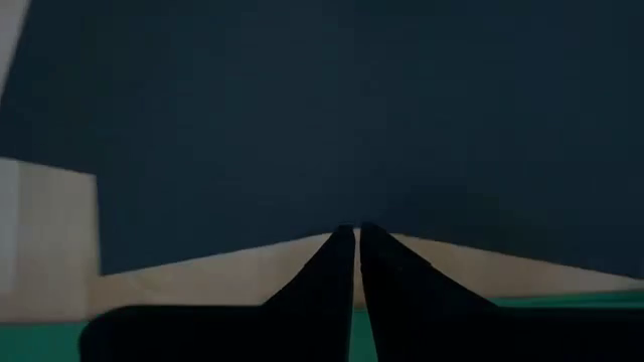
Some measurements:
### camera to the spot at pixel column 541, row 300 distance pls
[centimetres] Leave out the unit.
11.5

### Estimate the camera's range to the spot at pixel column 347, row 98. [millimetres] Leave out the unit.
140

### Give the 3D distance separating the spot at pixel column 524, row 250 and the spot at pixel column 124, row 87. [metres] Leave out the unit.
0.195

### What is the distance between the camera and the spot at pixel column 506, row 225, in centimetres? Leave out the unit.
12.1

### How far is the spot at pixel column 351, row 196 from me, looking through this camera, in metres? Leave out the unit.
0.134

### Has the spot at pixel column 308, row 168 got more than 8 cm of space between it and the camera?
Yes.

